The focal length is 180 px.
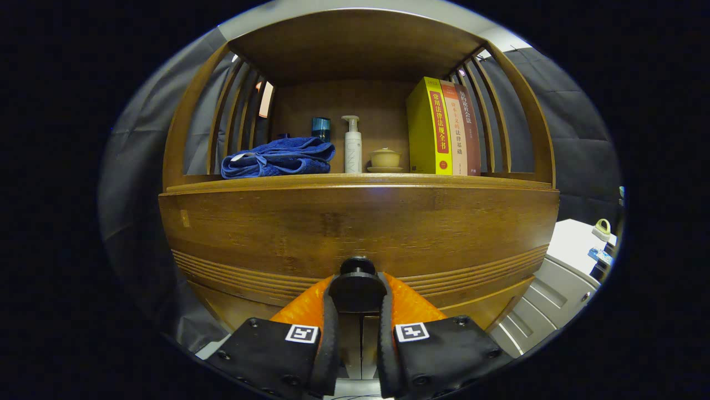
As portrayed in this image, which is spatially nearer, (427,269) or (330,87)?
(427,269)

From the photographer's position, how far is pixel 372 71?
1.404 ft

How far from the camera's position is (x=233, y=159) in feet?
0.77

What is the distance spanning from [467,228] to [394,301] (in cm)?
10.4

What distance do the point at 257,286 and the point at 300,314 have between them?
11.1cm

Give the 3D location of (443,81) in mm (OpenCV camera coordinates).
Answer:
(209, -358, 310)

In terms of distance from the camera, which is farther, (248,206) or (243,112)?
(243,112)

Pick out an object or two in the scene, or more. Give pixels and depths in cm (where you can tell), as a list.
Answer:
- lid (385,150): 43.9 cm
- folded blue towel (278,158): 24.2 cm
- small dark blue cup (320,128): 44.8 cm
- yellow book (430,130): 34.9 cm
- white pump bottle (352,147): 47.8 cm
- round dark knob (358,286)

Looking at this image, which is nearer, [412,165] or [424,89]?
[424,89]

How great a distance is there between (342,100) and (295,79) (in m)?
0.20

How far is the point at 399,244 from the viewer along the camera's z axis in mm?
149

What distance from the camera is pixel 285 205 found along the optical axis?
14.1cm

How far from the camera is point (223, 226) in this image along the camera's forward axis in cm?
14.4

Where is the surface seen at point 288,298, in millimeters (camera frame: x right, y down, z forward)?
(-74, 108, 156)

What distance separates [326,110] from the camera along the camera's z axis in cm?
51.7

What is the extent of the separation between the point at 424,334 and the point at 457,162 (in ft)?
1.24

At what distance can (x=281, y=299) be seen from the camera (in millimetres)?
158

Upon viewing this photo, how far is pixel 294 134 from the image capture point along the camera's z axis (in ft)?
1.75
